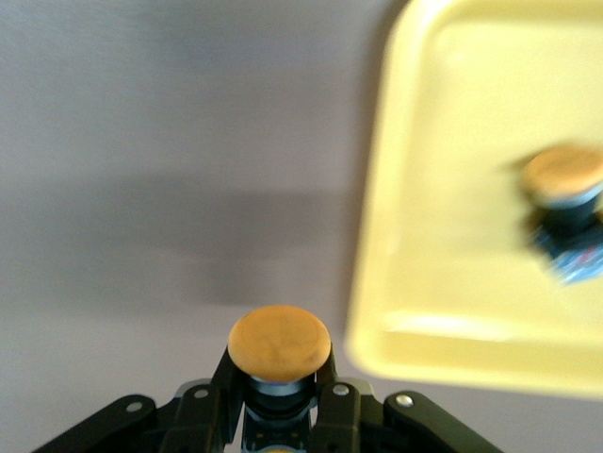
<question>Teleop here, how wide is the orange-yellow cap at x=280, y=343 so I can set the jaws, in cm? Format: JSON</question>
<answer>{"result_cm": 3.7}</answer>
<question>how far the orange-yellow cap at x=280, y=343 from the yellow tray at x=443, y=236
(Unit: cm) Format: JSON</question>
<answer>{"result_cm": 15.2}</answer>
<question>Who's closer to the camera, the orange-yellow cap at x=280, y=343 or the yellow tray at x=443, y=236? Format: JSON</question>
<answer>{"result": "orange-yellow cap"}</answer>
